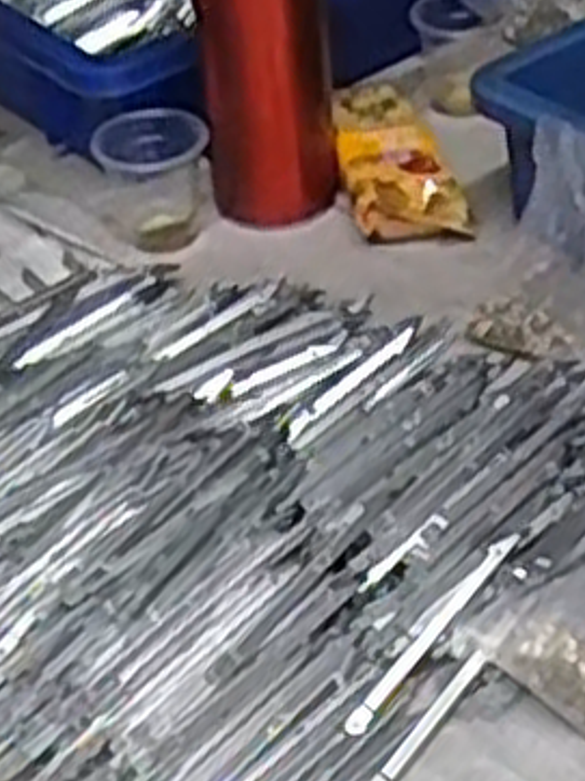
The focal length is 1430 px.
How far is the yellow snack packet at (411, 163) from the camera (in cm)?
69.8
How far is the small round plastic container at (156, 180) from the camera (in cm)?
67.9
